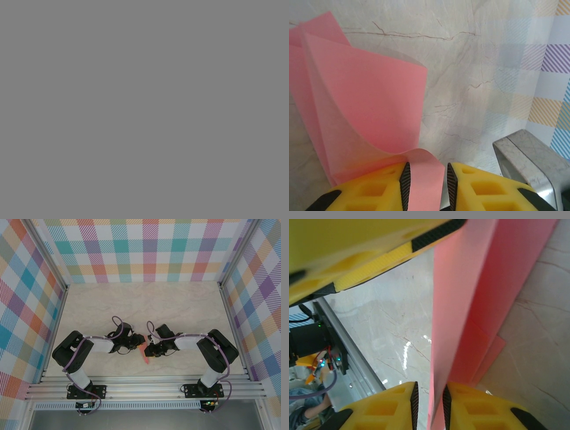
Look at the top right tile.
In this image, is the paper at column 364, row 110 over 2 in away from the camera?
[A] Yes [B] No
[A] Yes
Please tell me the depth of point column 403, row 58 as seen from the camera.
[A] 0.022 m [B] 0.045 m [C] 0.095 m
[C] 0.095 m
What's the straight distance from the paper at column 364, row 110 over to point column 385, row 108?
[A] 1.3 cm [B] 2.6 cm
[A] 1.3 cm
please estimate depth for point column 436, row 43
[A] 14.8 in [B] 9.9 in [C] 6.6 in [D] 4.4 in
[D] 4.4 in
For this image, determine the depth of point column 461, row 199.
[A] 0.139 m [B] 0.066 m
[B] 0.066 m
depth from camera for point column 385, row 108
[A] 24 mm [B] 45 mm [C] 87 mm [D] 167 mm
[C] 87 mm
